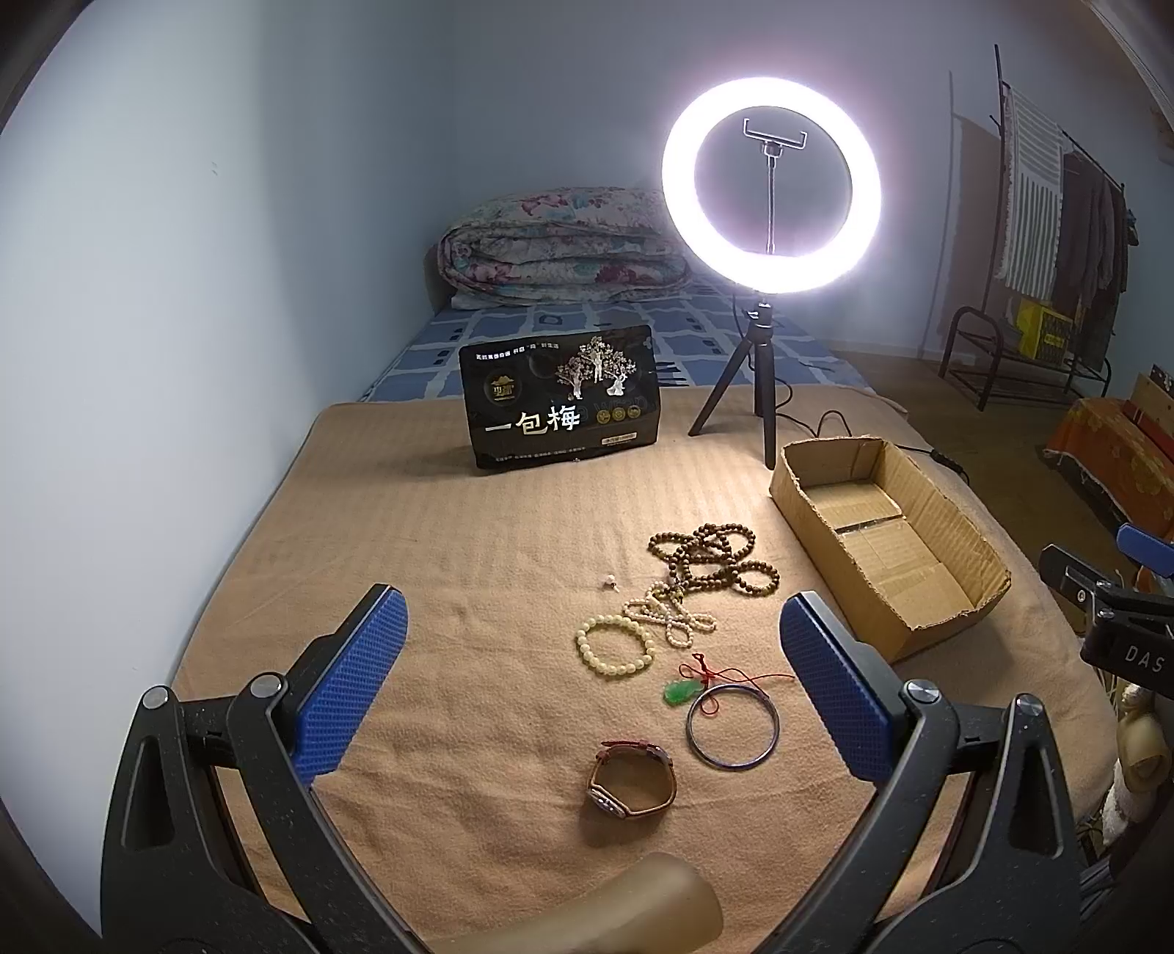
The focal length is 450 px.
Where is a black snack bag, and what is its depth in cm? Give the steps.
Position in the image: (544, 398)
Opposite edges: (467, 408), (657, 384)
Apparent span = sqrt((657 - 467)^2 + (408 - 384)^2) = 192 px
Actual span ≈ 23.2 cm
Depth = focal length * actual span / apparent span = 450 * 23.2 / 192 = 54.4 cm
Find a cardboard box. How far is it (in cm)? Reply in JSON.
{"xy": [907, 564], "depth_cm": 37.7}
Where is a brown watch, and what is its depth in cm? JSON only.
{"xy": [642, 750], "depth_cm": 25.4}
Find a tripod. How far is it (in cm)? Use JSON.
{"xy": [756, 339], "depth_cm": 51.7}
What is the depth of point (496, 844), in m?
0.21
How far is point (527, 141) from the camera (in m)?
1.27
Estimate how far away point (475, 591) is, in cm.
39.0
